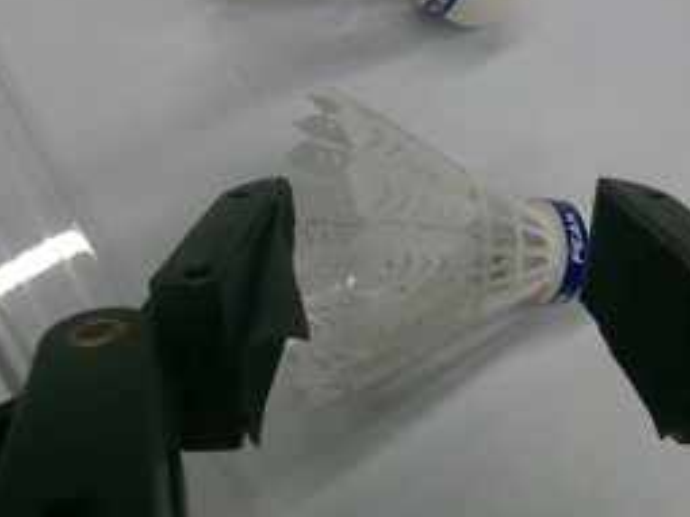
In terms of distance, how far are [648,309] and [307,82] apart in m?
0.11

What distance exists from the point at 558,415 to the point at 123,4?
0.16m

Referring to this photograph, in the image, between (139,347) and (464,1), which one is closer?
(139,347)

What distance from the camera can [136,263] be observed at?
6.05 inches

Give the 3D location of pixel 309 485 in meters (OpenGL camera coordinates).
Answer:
(-0.008, -0.055, -0.144)

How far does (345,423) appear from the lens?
0.15 meters

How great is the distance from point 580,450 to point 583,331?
1.21 inches

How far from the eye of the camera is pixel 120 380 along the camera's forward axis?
68mm

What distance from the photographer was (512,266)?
0.12m

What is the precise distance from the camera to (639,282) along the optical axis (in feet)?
0.29

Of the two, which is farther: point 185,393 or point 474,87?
point 474,87

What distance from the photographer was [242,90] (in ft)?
0.53

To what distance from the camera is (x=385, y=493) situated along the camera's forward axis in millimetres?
144

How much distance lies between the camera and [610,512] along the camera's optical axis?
0.14 meters

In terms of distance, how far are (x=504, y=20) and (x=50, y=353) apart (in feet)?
0.49

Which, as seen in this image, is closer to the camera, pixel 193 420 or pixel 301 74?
pixel 193 420

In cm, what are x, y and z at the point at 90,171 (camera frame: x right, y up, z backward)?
(-6.4, 2.2, -15.8)

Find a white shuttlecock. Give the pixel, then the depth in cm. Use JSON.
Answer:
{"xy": [407, 261], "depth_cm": 11.2}
